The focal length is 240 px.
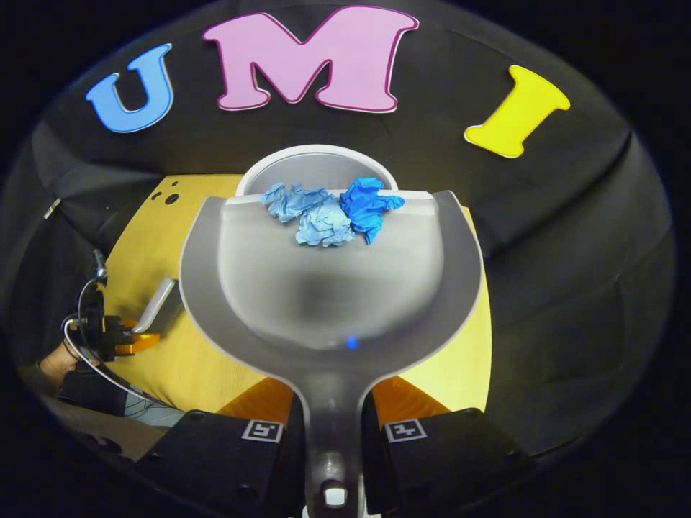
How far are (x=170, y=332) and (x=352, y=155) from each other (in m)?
0.578

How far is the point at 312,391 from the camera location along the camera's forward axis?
0.105 metres

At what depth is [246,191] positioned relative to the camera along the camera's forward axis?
302 mm

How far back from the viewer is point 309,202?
0.185 m

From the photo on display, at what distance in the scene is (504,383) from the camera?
37.3cm

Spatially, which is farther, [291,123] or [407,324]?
[291,123]

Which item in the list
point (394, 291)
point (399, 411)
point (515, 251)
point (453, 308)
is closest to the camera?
point (399, 411)

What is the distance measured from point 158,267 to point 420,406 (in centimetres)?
67.0

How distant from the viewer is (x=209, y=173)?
62.6cm

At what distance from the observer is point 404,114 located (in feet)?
1.179

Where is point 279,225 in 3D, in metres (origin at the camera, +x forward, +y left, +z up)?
(0.190, 0.056, 0.033)

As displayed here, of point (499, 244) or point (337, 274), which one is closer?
point (337, 274)

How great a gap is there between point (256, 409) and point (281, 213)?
0.161 metres

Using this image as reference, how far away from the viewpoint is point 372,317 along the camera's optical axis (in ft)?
0.550

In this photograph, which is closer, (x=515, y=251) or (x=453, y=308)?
(x=453, y=308)

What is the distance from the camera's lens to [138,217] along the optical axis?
562 millimetres

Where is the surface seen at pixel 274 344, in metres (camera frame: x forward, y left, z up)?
(0.151, 0.051, -0.071)

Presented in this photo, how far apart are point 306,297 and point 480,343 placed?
469 millimetres

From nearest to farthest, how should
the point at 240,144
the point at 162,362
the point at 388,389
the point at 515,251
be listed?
1. the point at 388,389
2. the point at 162,362
3. the point at 240,144
4. the point at 515,251

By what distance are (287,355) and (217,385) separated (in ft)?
1.235

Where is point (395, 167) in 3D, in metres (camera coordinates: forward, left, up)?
(0.525, -0.128, 0.259)

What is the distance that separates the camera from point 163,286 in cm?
36.1

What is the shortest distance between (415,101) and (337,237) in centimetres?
37.3
